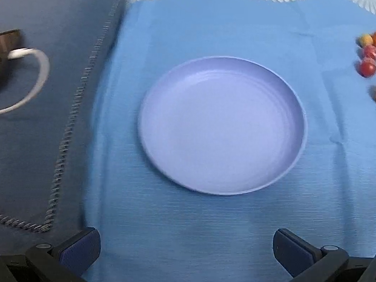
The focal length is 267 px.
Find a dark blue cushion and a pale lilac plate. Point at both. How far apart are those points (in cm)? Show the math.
Dark blue cushion: at (17, 141), depth ≈ 21.6 cm
Pale lilac plate: at (289, 156), depth ≈ 29.2 cm
Offset in the image plane ≈ 28.0 cm
Depth offset = 29.2 - 21.6 = 7.6 cm
Straight-line distance = sqrt(offset in the image plane^2 + depth offset^2) = sqrt(28.0^2 + 7.6^2) = 29.0 cm
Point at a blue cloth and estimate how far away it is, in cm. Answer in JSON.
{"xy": [215, 249], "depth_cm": 27.2}
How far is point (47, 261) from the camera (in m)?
0.079
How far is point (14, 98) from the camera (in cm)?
21.1
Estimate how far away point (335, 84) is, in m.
0.347
